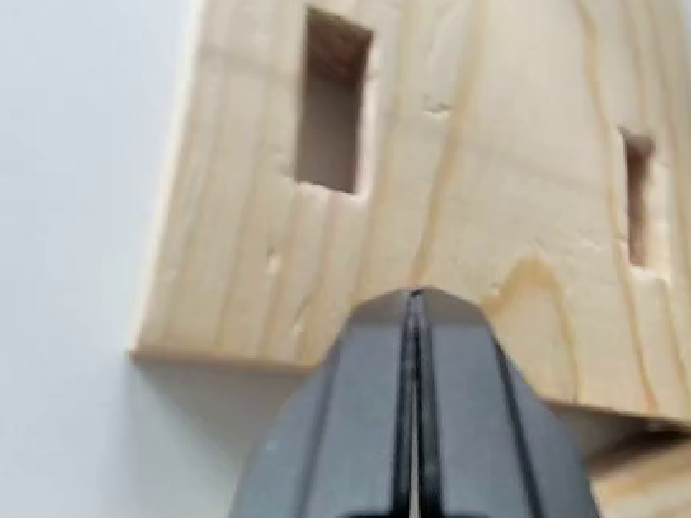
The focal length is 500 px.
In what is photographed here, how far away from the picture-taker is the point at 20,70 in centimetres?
10.8

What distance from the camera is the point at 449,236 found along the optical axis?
11.0 cm

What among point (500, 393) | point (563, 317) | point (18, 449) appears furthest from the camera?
point (563, 317)

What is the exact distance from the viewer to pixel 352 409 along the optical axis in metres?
0.062

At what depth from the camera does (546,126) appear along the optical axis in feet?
0.416

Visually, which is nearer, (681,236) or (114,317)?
(114,317)

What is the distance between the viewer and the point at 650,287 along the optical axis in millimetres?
130

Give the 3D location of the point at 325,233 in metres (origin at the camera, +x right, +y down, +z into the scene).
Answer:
(-0.004, -0.005, 0.100)

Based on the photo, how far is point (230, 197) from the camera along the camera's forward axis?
9.7 cm

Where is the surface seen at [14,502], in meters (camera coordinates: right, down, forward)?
(-0.057, 0.042, 0.091)

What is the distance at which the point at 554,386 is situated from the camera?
113 millimetres

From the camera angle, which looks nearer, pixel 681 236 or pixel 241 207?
pixel 241 207

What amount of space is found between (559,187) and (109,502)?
120 millimetres

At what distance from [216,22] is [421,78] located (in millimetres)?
44

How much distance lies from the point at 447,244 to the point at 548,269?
0.029 metres

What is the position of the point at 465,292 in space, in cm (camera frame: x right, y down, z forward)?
(2.7, 0.7, 10.8)

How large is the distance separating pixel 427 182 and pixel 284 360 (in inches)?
1.94

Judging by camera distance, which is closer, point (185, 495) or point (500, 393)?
point (500, 393)

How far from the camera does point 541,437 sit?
0.191 ft

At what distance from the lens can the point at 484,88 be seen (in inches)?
4.76

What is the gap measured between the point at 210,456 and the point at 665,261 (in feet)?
0.422

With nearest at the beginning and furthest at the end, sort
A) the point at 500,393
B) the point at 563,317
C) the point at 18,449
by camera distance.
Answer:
the point at 500,393
the point at 18,449
the point at 563,317

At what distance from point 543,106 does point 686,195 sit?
0.057m
